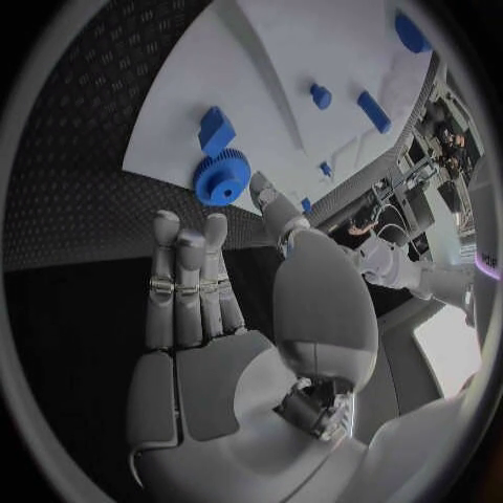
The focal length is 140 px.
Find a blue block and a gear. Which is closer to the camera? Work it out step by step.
Blue block: at (215, 129), depth ≈ 7.3 cm
Gear: at (220, 179), depth ≈ 12.2 cm
Depths: 7.3 < 12.2
Answer: blue block
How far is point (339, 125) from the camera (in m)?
0.12
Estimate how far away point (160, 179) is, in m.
0.12
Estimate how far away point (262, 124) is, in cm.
10.7
